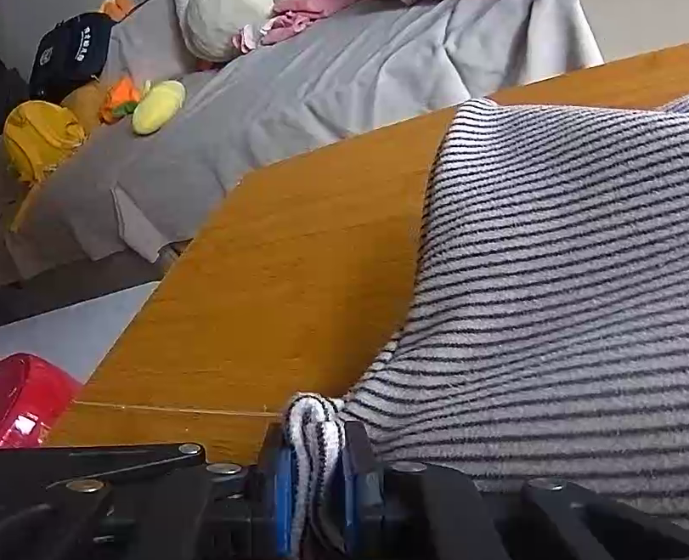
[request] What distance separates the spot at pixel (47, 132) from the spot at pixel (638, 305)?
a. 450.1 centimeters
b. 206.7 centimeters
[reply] b.
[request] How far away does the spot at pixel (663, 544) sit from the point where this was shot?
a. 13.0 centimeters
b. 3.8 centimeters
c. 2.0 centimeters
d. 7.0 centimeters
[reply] d.
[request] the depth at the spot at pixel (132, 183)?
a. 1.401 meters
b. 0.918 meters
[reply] a.
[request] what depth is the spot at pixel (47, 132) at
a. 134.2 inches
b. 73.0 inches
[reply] b.
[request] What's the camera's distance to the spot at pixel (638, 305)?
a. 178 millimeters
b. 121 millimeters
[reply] b.
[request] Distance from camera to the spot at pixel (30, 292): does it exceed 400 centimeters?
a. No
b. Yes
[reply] a.
